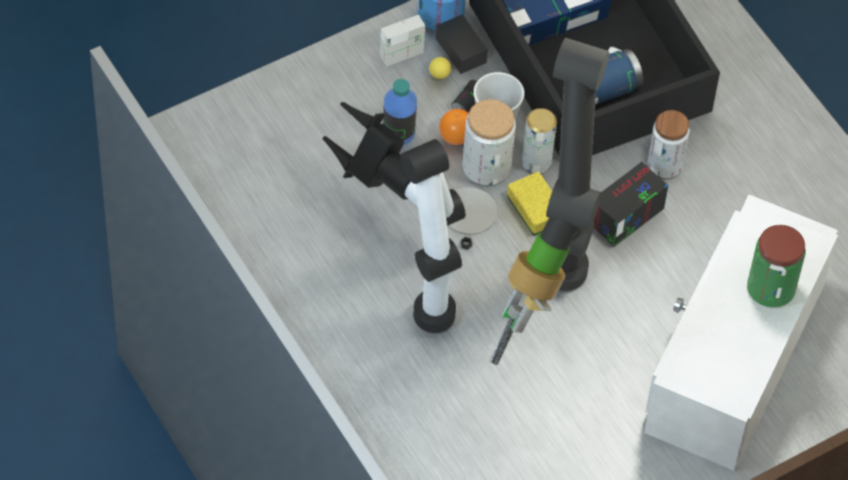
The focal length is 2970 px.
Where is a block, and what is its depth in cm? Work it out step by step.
Location: (461, 44)
Endpoints: (445, 21), (477, 66)
Span in pixels = sqrt((477 - 445)**2 + (66 - 21)**2) = 55 px
Physical span ~ 10.3 cm
Depth = focal length * physical span / span in pixels = 2970 * 10.3 / 55 = 556.2 cm
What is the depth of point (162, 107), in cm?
627.9
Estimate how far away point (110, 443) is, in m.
5.83
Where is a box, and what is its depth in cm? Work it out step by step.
Location: (402, 40)
Endpoints: (380, 48), (424, 32)
Span in pixels = sqrt((424 - 380)**2 + (48 - 32)**2) = 47 px
Physical span ~ 8.6 cm
Depth = focal length * physical span / span in pixels = 2970 * 8.6 / 47 = 543.4 cm
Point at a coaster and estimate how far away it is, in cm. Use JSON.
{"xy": [475, 211], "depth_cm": 524.9}
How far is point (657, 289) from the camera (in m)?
5.18
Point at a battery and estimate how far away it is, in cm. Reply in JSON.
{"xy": [465, 97], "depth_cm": 535.0}
